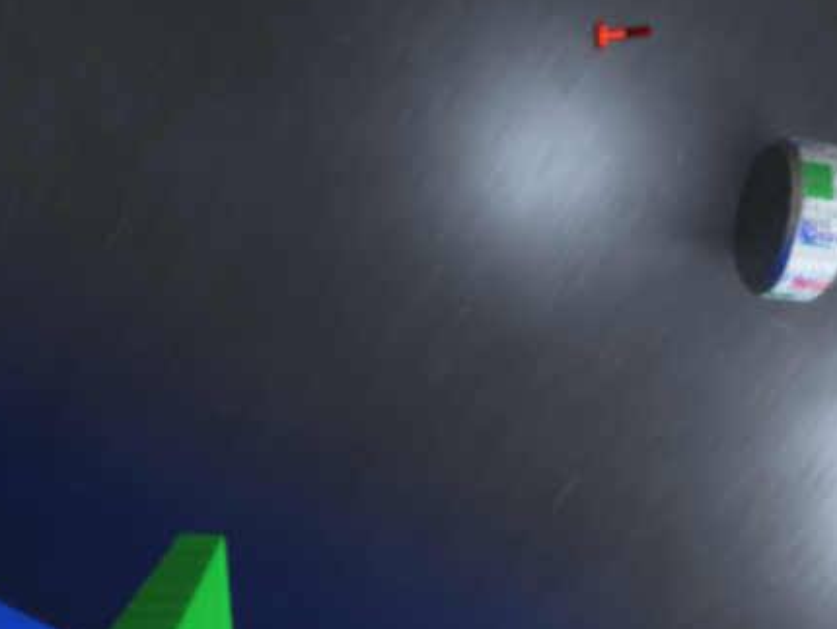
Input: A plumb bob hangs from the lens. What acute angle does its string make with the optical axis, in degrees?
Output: 12
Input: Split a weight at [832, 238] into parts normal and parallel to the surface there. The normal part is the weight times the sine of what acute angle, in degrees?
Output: 84
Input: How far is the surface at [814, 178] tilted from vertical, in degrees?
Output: 55
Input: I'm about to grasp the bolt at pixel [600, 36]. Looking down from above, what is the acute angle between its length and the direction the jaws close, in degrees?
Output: 7
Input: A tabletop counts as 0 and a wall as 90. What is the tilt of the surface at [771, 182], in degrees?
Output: 90
